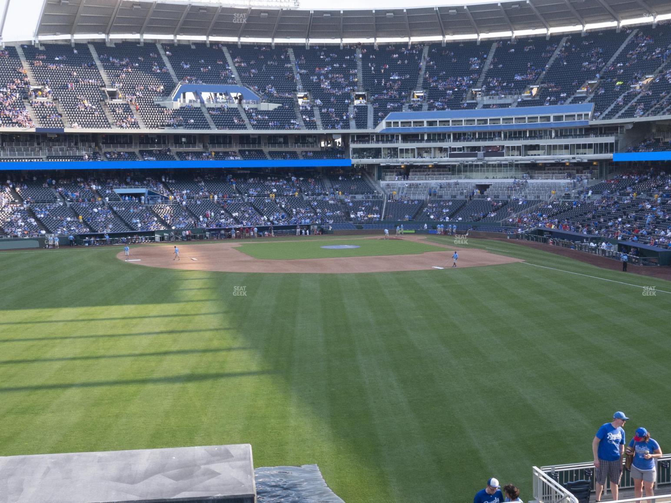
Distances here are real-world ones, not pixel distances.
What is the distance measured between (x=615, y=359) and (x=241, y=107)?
65045 millimetres

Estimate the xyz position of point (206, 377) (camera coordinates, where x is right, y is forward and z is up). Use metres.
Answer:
(-3.79, 19.57, -3.71)

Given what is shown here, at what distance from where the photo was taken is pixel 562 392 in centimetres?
1798

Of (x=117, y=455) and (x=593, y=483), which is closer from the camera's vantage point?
(x=117, y=455)

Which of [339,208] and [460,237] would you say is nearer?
[460,237]

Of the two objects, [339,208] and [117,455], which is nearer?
[117,455]

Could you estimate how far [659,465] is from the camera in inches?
492

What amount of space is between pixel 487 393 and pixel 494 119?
6268 cm

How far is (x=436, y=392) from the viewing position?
59.5 ft

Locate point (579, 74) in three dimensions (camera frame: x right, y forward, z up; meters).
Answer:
(28.45, 76.94, 20.72)

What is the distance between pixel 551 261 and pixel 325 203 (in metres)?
35.7

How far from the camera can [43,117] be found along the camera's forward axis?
68468mm

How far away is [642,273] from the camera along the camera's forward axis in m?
39.4

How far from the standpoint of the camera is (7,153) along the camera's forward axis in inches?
2650

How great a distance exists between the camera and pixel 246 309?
29.1 metres

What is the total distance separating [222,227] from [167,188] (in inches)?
403

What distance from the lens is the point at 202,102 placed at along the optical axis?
7797 cm

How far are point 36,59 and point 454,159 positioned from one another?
162 ft

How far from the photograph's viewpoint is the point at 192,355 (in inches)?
859

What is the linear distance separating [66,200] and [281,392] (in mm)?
55736

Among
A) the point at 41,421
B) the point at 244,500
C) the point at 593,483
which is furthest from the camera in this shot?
the point at 41,421

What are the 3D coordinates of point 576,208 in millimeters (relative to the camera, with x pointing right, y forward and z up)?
(22835, 62545, 4103)

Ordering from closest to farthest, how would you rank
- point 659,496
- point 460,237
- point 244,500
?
point 244,500
point 659,496
point 460,237
